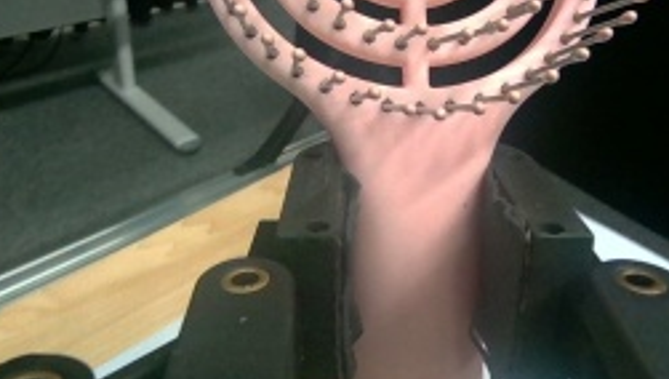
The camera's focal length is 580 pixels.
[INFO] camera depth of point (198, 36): 86.1 inches.
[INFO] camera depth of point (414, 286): 3.4 inches.
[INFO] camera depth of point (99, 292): 16.3 inches.
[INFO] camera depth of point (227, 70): 78.6 inches.
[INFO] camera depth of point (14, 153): 60.2 inches.
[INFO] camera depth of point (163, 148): 63.4 inches.
